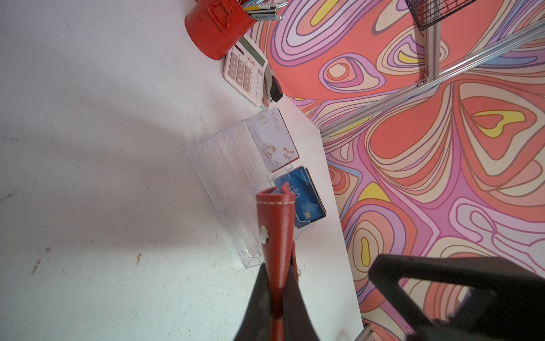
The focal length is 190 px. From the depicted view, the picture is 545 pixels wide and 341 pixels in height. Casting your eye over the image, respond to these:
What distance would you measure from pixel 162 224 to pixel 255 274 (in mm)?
168

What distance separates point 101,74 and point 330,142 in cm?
85.0

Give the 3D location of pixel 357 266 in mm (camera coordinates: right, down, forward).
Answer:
(310, 346, 710)

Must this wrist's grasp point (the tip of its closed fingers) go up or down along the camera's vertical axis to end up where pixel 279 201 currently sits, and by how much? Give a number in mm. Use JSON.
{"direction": "up", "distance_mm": 38}

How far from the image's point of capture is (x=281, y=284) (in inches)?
2.93

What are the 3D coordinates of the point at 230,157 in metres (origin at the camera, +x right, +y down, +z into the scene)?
(-0.068, -0.015, 0.293)

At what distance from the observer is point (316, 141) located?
795 millimetres

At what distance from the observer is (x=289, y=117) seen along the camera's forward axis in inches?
25.59

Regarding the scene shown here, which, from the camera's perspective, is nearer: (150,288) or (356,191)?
(150,288)

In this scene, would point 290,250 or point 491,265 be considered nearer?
point 290,250

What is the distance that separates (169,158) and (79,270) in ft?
0.444

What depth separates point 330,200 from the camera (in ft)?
2.311

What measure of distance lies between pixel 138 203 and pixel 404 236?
29.88 inches

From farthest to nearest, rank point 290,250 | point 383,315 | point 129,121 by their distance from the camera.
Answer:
1. point 383,315
2. point 129,121
3. point 290,250

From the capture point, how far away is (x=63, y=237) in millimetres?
160

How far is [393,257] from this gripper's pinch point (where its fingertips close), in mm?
66

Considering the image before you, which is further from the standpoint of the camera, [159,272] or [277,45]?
[277,45]

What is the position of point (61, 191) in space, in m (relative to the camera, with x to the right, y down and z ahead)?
(-0.189, 0.019, 0.168)

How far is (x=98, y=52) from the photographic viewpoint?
0.229 metres

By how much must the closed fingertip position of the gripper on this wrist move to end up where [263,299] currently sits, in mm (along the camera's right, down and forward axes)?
(-3, -6, -24)

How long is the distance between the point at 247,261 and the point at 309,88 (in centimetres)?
61.4

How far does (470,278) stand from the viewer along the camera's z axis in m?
0.097

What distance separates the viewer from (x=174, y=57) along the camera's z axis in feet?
1.053

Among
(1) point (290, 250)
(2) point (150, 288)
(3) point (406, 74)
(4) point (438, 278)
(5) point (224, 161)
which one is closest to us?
(1) point (290, 250)

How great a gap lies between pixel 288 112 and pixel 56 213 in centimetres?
57.6

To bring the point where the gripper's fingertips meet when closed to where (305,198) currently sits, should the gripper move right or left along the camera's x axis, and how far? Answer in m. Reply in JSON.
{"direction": "right", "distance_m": 0.052}

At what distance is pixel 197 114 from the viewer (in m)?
0.322
